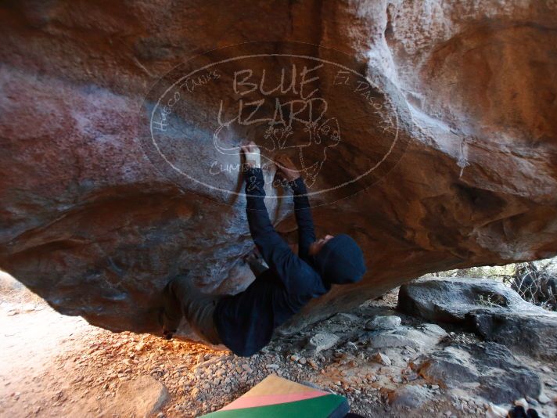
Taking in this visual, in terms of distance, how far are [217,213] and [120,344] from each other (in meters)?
2.08

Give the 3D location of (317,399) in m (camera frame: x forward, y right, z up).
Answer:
(2.29, 0.23, -1.13)

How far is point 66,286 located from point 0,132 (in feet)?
3.47

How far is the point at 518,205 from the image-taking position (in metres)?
2.23

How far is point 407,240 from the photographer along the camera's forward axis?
2.86 meters

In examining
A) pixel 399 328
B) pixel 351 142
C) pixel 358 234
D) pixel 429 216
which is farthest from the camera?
pixel 399 328

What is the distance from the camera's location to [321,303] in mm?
3720

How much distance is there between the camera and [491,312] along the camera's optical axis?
353 centimetres

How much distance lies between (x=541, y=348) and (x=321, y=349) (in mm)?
1692

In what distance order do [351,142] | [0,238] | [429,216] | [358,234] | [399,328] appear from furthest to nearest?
[399,328] → [358,234] → [429,216] → [351,142] → [0,238]

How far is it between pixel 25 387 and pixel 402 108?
3.26 m

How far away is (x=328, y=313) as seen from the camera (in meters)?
4.02

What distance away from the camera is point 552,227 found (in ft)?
8.30

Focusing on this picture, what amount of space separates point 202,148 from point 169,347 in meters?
2.30

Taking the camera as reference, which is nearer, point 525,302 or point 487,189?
point 487,189

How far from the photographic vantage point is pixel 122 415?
252 centimetres

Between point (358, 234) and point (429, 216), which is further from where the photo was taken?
point (358, 234)

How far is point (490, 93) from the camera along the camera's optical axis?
6.58 feet

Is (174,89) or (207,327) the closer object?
(174,89)

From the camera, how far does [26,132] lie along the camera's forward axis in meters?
1.33

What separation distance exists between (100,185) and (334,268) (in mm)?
1051

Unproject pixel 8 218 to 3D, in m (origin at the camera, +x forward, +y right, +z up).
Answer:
(1.51, -1.07, -0.04)

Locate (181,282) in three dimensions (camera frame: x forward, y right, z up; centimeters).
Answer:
(234, -60, -45)
